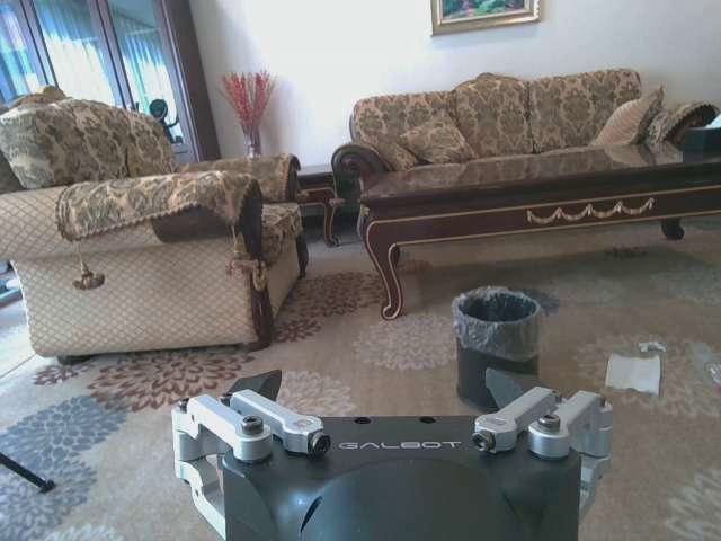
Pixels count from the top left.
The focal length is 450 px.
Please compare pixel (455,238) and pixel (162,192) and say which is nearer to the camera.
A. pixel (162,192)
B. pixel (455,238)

A

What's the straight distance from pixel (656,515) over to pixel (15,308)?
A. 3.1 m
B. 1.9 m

A

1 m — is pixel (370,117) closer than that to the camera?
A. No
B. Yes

A

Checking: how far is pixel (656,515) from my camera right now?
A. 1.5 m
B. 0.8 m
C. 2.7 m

B

